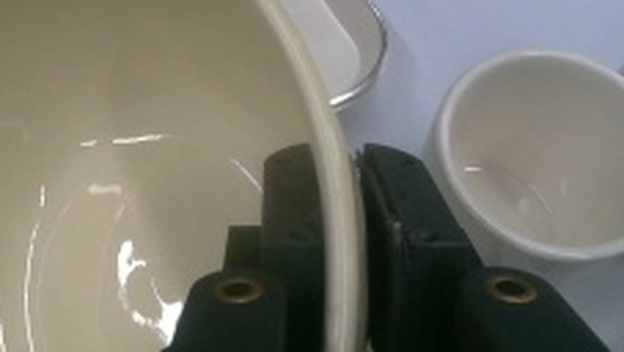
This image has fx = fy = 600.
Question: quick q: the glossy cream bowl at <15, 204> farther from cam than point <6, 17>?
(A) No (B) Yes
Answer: B

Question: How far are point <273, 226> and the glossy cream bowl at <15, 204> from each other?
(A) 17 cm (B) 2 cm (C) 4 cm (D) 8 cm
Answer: D

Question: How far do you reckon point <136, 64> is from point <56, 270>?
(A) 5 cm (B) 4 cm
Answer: A

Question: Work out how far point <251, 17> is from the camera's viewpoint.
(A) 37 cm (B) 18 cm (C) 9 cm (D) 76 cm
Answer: C

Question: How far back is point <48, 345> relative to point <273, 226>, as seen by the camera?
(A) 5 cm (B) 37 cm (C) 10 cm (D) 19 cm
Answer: A

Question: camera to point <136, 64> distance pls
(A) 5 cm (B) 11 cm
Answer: B

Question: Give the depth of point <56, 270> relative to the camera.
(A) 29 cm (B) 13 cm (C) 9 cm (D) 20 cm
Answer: B

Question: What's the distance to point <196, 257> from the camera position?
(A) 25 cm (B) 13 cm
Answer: B

